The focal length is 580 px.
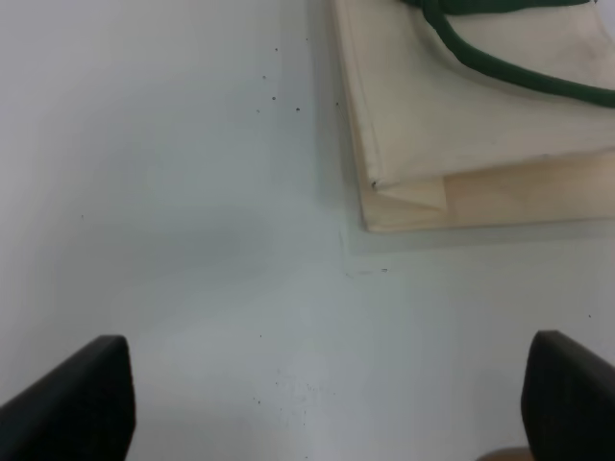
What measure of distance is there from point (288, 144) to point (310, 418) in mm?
219

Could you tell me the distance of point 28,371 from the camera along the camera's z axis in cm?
38.2

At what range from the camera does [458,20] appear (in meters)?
0.48

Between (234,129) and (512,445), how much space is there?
0.31 meters

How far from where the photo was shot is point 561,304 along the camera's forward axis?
385 mm

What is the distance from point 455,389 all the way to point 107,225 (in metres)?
0.27

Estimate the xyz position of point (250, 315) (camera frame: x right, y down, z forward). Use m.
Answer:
(-0.038, 0.059, 0.394)

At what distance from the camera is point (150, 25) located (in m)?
0.57

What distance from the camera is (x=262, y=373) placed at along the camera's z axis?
1.220 ft

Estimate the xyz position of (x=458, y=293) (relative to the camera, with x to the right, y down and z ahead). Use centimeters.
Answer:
(10.2, 4.4, 39.4)

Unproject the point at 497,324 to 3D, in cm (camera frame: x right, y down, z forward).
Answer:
(12.3, 6.3, 38.0)

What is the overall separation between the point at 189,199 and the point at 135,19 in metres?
0.23

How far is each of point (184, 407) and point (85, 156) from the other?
232 millimetres

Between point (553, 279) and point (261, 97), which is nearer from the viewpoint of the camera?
point (553, 279)

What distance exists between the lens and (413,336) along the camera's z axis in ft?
1.24

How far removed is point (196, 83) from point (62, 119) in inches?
4.63

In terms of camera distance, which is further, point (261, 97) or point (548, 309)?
point (261, 97)

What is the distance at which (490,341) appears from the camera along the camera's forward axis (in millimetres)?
374

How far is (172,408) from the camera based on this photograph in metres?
0.36

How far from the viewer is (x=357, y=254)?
0.41 metres
